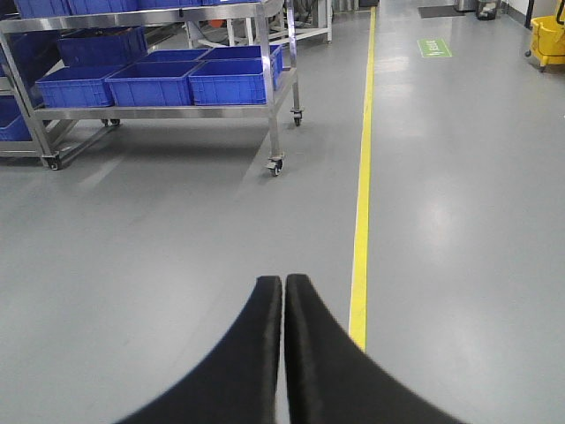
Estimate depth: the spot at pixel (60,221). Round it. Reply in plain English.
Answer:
The spot at pixel (60,221) lies at roughly 2.17 meters from the camera.
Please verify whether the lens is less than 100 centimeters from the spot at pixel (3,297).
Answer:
nope
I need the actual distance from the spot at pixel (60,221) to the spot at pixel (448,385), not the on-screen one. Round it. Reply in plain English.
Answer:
Straight-line distance, the spot at pixel (60,221) to the spot at pixel (448,385): 1.87 meters.
